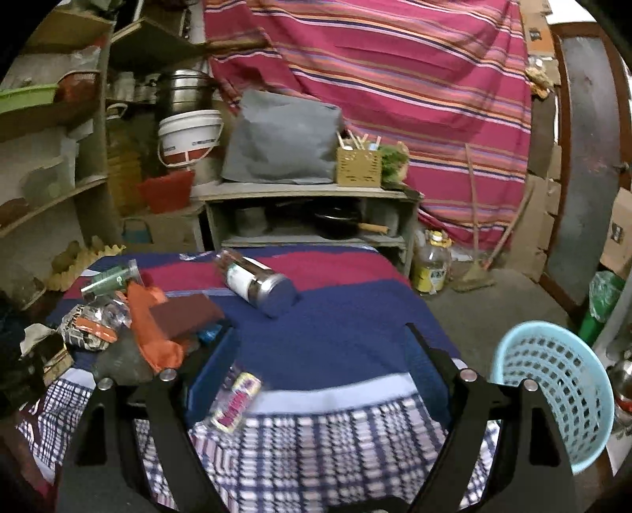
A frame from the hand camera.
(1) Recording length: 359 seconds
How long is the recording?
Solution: 359 seconds
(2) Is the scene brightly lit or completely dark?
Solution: Fairly well lit, with dark corners
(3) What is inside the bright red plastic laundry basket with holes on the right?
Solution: That basket is light blue, not red.
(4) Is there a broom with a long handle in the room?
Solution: Yes, there is a broom near the hanging striped fabric.
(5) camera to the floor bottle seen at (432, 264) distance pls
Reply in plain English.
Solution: The floor bottle seen at (432, 264) is at a depth of 107.8 centimeters.
